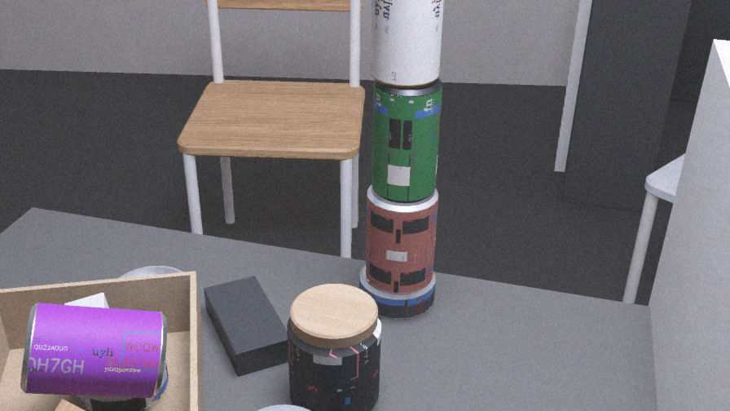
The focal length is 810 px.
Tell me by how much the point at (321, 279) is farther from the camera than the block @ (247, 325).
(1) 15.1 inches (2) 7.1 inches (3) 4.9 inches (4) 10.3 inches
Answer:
3
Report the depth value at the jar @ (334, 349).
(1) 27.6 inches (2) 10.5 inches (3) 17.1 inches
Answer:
1
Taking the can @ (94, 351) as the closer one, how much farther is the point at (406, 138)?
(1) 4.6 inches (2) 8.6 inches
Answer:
1
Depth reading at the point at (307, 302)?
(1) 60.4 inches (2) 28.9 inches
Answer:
2
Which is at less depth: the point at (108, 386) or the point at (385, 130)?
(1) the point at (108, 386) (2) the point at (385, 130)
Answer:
1
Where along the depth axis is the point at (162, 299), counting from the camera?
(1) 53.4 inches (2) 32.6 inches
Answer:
2
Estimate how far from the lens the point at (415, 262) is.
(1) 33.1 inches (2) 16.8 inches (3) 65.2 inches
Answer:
1
